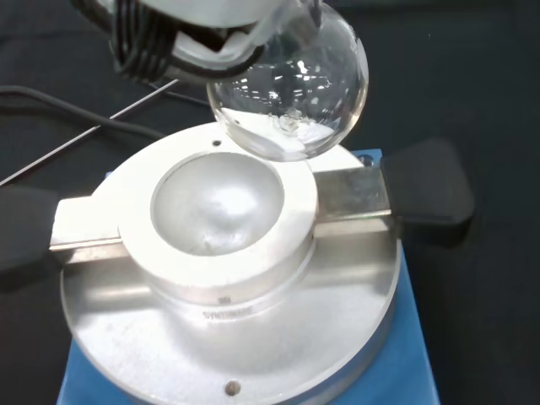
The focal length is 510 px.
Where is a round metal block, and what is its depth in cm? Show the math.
Position in the image: (299, 350)
Opposite edges: (79, 346), (391, 313)
Size in the image = sqrt((391 - 79)^2 + (346 - 313)^2) = 314 px
Real size ≈ 12.0 cm
Distance from the camera = focal length * real size / size in the image = 510 * 12.0 / 314 = 19.5 cm
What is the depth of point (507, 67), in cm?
41.0
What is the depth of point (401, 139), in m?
0.374
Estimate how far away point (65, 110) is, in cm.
41.5
